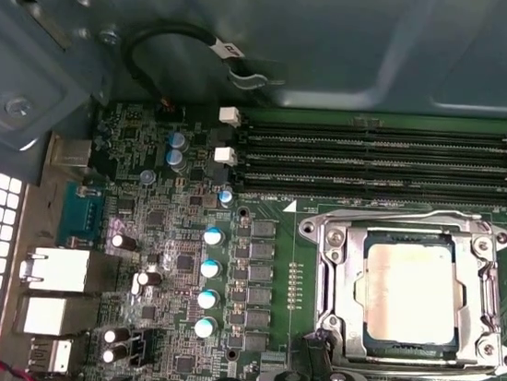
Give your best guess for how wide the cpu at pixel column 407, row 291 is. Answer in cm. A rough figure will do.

4

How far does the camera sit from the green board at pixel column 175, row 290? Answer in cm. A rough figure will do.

17

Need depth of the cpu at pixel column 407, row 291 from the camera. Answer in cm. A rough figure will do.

16

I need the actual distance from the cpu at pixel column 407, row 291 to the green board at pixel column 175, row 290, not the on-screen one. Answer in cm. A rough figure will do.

11

